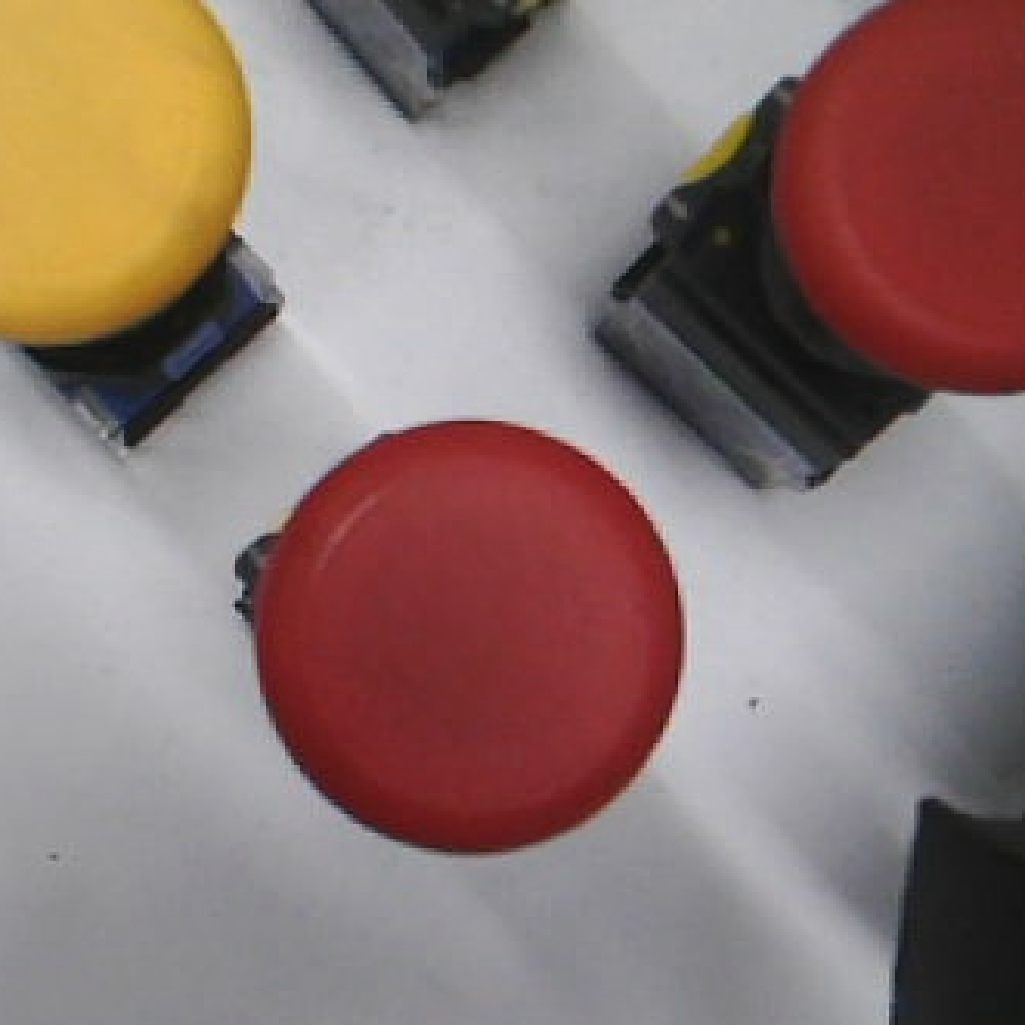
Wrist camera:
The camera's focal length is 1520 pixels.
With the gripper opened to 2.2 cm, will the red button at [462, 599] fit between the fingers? nope
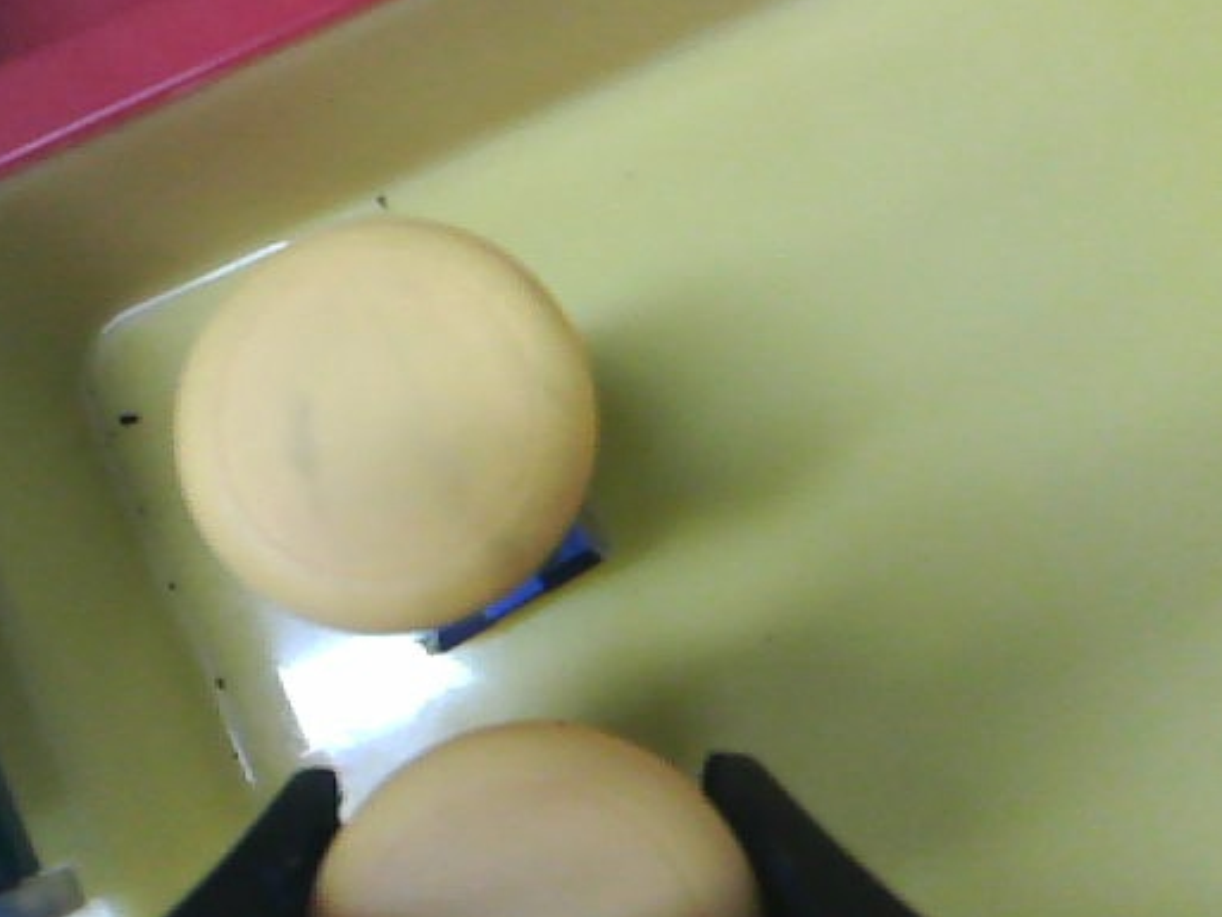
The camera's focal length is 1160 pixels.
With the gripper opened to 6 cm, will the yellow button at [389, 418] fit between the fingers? yep
